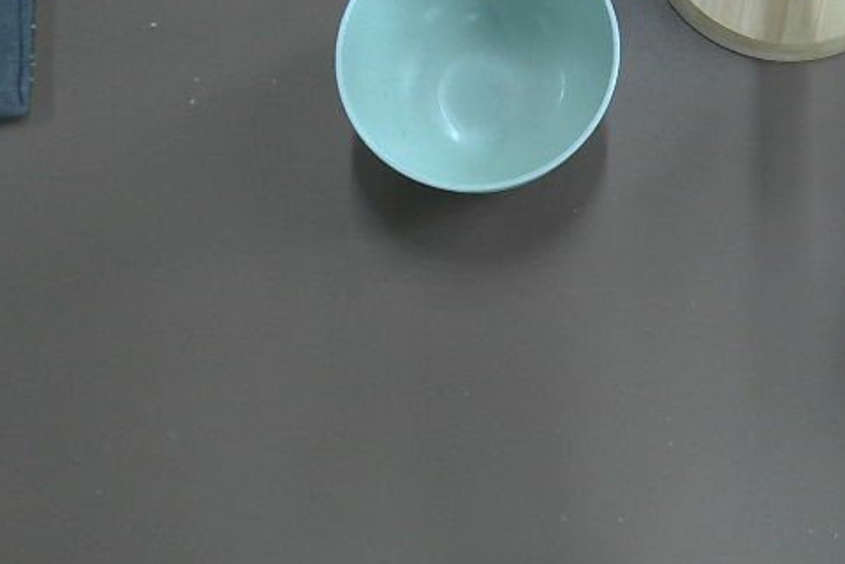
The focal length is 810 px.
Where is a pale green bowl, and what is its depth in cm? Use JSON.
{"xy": [479, 46], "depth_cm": 43.1}
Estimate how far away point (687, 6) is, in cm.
43.1
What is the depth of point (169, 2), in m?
0.461
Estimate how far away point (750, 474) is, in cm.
39.8
